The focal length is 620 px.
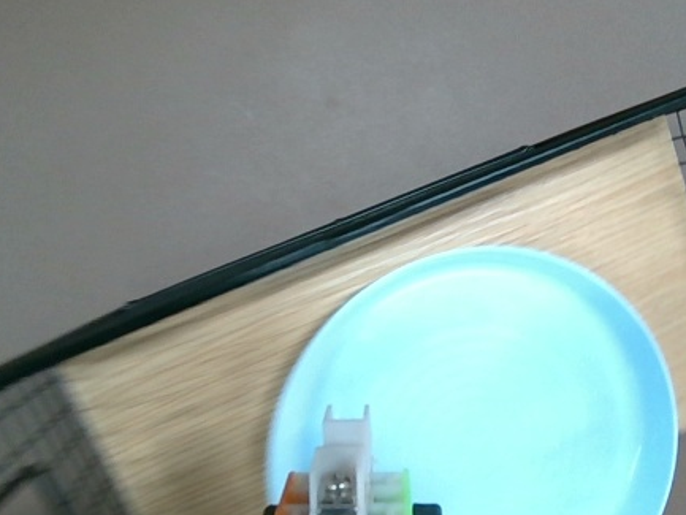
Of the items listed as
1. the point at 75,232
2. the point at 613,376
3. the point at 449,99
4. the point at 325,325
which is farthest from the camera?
the point at 449,99

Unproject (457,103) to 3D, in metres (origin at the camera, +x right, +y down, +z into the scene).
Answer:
(0.080, -0.107, 0.433)

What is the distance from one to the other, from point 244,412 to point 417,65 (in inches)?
10.83

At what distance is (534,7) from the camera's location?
0.438m

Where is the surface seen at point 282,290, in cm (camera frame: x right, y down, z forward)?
(-2.5, 1.4, 26.1)

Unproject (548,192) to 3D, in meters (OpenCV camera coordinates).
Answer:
(0.093, -0.029, 0.274)

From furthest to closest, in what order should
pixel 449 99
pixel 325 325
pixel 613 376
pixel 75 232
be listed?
1. pixel 449 99
2. pixel 75 232
3. pixel 613 376
4. pixel 325 325

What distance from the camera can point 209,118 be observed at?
1.358 ft

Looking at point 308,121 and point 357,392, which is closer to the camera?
point 357,392

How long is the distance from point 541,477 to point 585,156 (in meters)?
0.150

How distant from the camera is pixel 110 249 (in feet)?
1.340

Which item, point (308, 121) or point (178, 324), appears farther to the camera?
point (308, 121)

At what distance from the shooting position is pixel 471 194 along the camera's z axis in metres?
0.270

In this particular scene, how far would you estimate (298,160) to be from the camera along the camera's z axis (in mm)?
421

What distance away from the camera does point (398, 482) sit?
14.0 cm

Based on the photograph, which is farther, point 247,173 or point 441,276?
point 247,173

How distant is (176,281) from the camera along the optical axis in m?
0.415

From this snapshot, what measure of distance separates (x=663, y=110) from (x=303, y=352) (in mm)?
164

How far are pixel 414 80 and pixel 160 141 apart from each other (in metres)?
0.173

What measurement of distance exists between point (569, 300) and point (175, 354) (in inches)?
6.76

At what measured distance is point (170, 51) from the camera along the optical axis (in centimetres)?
41.0

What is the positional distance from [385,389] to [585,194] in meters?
0.127

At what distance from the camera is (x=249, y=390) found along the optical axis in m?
0.261
